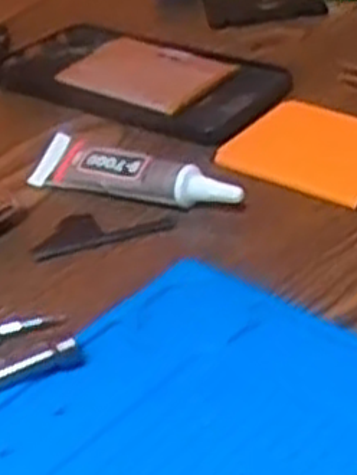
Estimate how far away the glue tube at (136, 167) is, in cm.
44.4
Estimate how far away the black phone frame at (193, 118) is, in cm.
54.4
